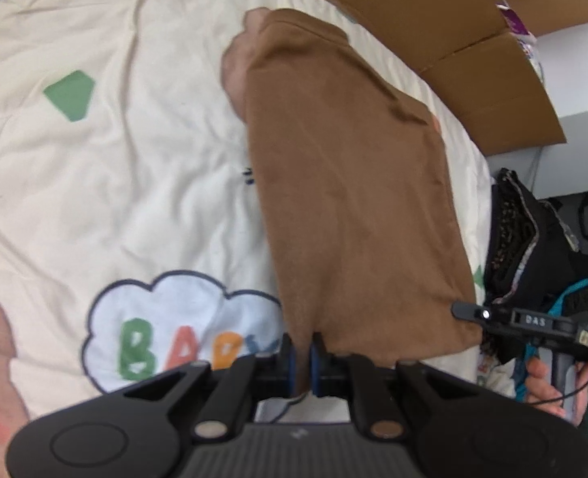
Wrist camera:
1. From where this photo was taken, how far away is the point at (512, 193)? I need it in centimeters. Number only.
43.7
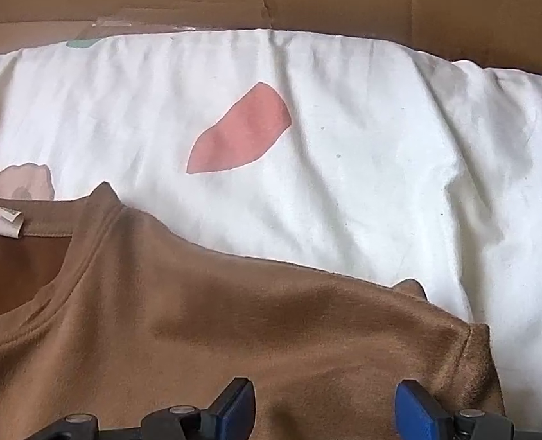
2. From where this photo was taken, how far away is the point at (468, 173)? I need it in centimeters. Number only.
23.0
